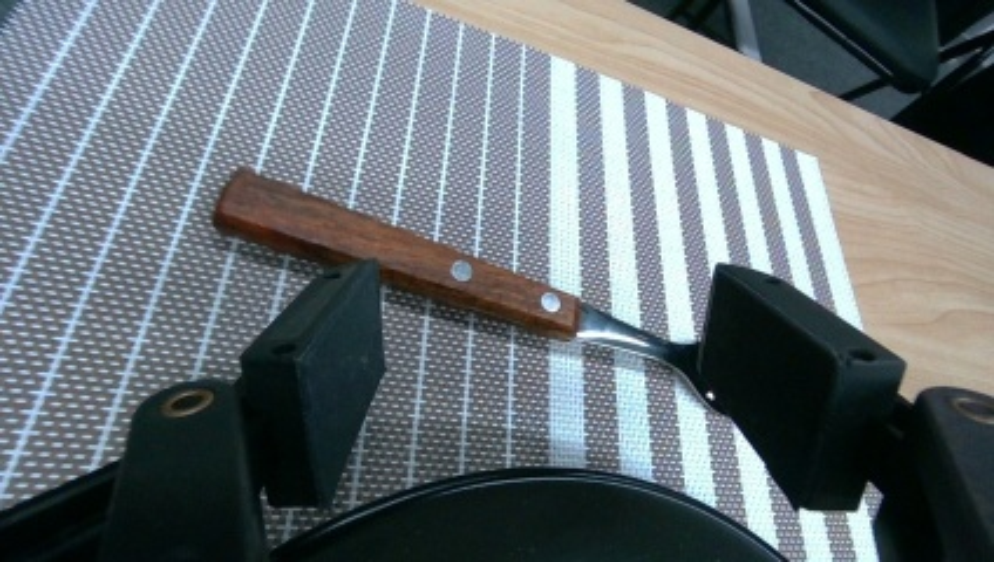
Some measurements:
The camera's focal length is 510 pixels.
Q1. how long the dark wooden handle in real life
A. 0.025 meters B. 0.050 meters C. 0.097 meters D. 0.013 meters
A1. C.

